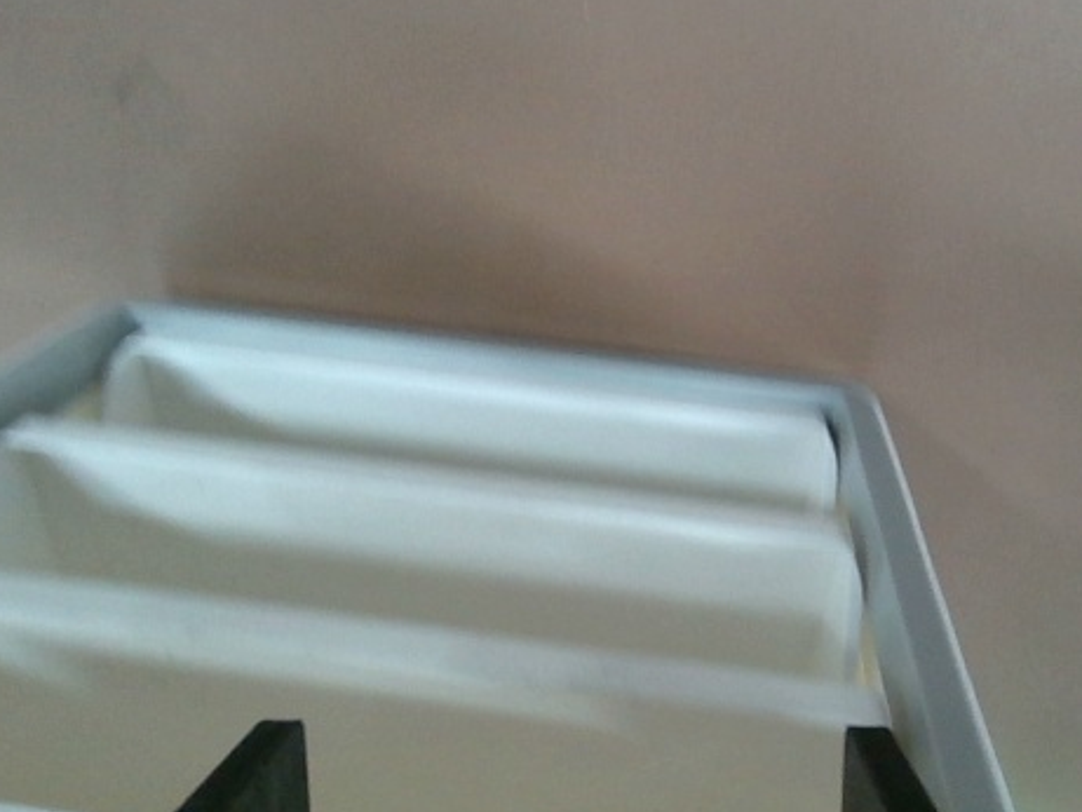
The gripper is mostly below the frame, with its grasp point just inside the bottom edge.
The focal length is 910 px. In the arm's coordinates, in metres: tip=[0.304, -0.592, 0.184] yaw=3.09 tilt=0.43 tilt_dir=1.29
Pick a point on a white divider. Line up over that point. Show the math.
White divider: pixel (771, 456)
Spot straight below the gripper: (576, 776)
Gap right in the image ~ 0.041 m
Gap up in the image ~ -0.029 m, after correcting for the viewing angle (in raw pixels, the point is above the landing spot)
Image right, in the arm's axes = (cos(yaw), sin(yaw)) = (cos(3.09), sin(3.09)) = (-0.999, 0.052)
Image up, in the arm's axes = (-sin(yaw), cos(yaw)) = (-0.052, -0.999)
Move = gap right * image right + gap up * image up = 0.041 * (-0.999, 0.052) + (-0.029) * (-0.052, -0.999) = (-0.039, 0.031) m
New position = tip + move = (0.304, -0.592) + (-0.039, 0.031) = (0.265, -0.561) m
Length of the move = sqrt((-0.039)**2 + 0.031**2) = 0.050 m
Lined up before moving (within 0.02 m)? 0.050 >= 0.02, so no
